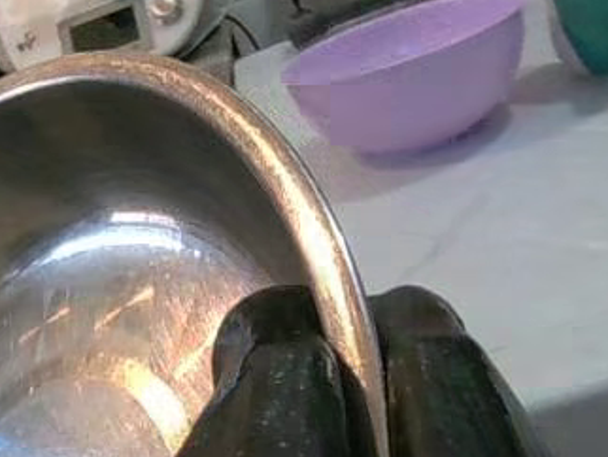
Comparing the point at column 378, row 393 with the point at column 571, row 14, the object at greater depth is the point at column 571, row 14.
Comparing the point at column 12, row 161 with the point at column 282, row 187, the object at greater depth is the point at column 12, row 161.
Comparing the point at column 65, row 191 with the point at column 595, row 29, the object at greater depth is the point at column 595, row 29.
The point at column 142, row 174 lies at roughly fourteen centimetres from the camera.
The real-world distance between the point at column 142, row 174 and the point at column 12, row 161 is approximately three centimetres.
